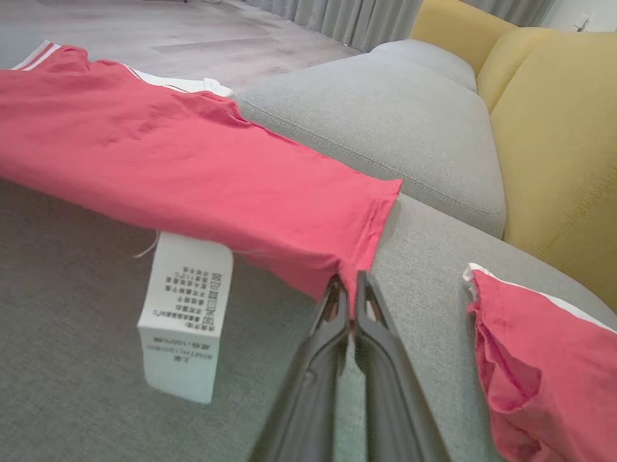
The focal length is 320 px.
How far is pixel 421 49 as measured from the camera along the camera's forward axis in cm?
184.0

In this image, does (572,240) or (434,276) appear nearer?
(434,276)

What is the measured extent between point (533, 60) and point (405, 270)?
1202mm

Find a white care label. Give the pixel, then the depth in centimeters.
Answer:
[184,315], 10.9 centimeters

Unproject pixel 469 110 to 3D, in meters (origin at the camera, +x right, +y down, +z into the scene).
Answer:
(0.483, -0.364, 0.924)

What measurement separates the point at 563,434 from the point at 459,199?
1.397 ft

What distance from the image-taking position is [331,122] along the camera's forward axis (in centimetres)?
55.8

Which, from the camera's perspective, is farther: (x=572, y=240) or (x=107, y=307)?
(x=572, y=240)

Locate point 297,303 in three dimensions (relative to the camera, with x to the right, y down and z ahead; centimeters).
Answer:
(-0.7, 4.6, 19.9)

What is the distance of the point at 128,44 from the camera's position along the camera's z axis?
163.4 centimetres

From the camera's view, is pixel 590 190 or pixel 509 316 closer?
pixel 509 316

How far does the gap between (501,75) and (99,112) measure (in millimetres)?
1556

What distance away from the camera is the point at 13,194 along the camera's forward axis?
0.706ft

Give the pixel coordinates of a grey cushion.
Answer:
[387,122]

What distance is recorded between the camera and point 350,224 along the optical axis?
258 mm

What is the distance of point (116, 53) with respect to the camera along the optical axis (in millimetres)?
1497

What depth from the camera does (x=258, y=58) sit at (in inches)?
79.38

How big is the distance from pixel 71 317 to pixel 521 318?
0.260 metres

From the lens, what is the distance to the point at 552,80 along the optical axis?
72.7 cm
